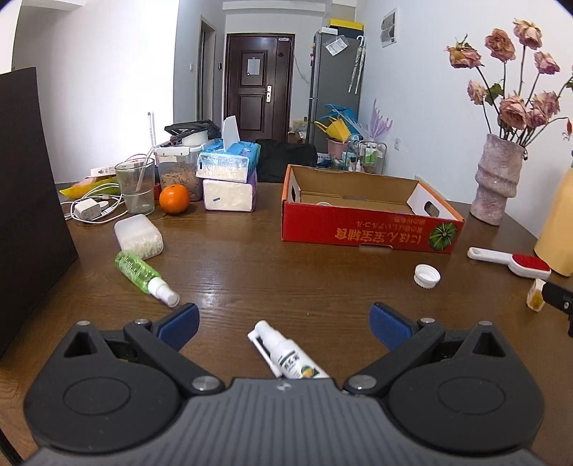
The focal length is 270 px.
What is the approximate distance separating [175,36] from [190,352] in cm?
286.2

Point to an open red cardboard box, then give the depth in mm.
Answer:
(369,229), 418 mm

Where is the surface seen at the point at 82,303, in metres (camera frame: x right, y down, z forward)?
(-0.269, 0.086, 0.273)

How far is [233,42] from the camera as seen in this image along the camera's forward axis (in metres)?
3.65

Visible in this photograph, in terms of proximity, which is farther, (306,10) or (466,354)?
(306,10)

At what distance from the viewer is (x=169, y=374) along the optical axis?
0.202 ft

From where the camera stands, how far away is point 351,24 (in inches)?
91.24

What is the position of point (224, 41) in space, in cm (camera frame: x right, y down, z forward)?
(-104.6, -339.9, 360.4)

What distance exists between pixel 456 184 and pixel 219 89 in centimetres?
408.7

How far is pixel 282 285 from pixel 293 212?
0.12 metres

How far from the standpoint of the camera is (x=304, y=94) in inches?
163.61

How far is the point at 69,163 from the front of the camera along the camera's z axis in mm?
2473

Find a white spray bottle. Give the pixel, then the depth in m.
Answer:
(290, 355), 0.221 m

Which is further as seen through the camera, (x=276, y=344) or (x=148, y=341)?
(x=276, y=344)

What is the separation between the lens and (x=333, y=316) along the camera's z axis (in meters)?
0.30

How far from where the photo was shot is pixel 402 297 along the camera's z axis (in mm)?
334

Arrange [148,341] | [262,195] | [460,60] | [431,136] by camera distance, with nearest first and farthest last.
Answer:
1. [148,341]
2. [460,60]
3. [262,195]
4. [431,136]

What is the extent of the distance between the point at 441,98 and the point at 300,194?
47.79 inches

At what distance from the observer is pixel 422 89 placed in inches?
53.39
